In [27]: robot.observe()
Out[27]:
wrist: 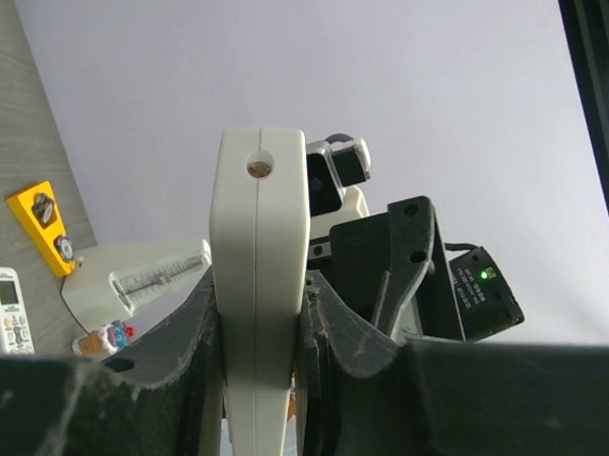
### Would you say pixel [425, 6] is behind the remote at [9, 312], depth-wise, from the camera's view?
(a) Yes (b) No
a

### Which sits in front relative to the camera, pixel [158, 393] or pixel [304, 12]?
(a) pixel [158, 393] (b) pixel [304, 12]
a

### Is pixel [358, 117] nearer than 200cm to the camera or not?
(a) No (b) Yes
b

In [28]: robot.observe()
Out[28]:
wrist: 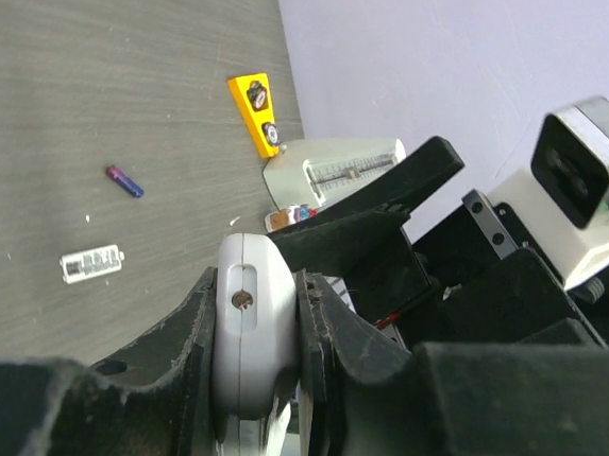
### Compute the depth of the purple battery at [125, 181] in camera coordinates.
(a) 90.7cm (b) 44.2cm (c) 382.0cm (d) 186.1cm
b

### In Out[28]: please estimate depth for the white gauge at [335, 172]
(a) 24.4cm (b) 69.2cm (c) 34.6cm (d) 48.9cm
b

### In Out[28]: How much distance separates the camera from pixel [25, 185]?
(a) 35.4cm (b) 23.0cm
a

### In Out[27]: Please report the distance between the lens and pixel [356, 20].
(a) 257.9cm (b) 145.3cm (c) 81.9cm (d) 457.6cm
c

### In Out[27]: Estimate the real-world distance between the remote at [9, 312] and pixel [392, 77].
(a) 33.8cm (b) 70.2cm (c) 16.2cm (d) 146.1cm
b

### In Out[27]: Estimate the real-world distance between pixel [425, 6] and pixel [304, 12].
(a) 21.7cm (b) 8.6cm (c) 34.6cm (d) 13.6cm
a

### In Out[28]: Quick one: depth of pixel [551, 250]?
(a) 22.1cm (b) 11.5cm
a

